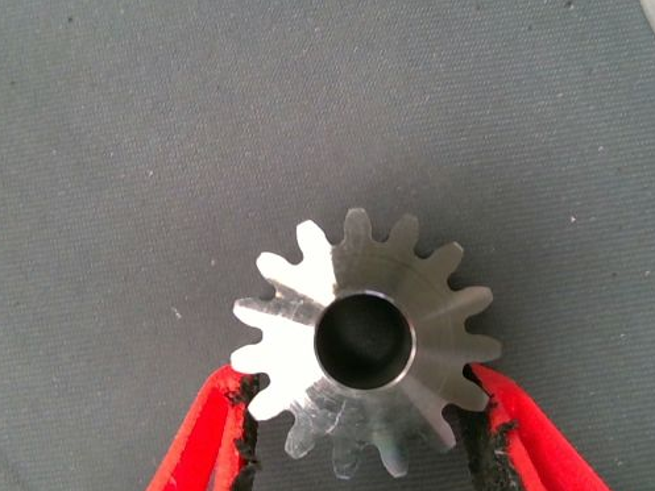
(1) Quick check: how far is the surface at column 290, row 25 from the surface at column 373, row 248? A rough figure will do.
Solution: 5 centimeters
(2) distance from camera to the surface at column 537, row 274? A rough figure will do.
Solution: 10 centimeters
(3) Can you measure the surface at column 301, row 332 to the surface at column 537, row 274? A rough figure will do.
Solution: 5 centimeters
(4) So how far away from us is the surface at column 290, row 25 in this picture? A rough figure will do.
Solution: 11 centimeters
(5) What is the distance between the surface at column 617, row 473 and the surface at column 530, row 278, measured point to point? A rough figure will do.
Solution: 4 centimeters
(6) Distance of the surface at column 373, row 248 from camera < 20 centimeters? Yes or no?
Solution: Yes
